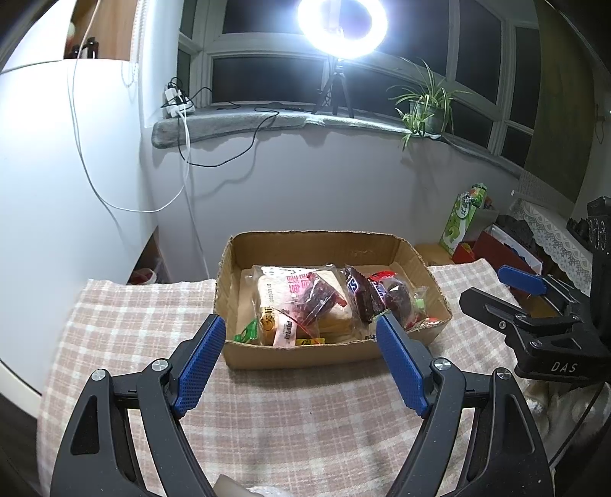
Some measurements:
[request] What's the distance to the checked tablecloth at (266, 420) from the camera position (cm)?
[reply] 18.6 cm
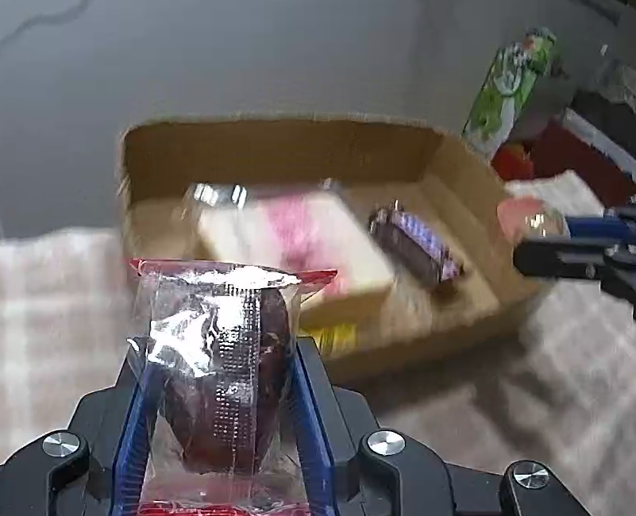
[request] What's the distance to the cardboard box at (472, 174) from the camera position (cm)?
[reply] 36.7 cm
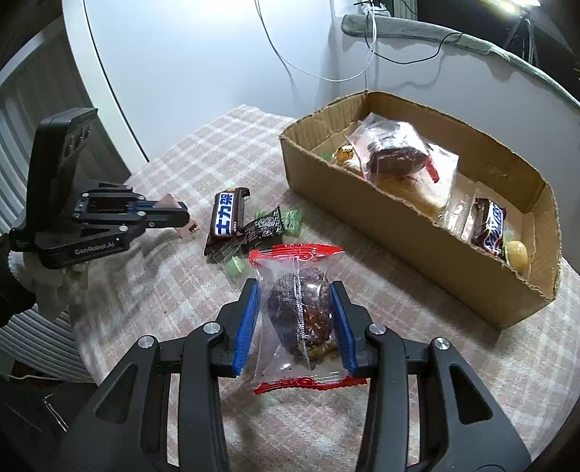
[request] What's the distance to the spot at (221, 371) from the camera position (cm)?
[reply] 6.3 cm
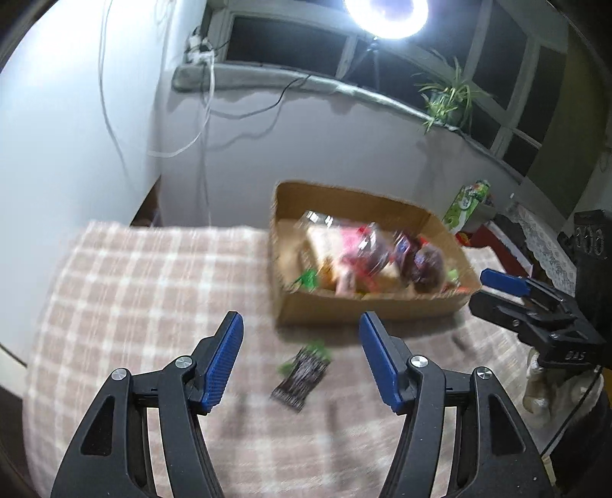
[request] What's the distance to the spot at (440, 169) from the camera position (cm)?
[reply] 73.3 cm
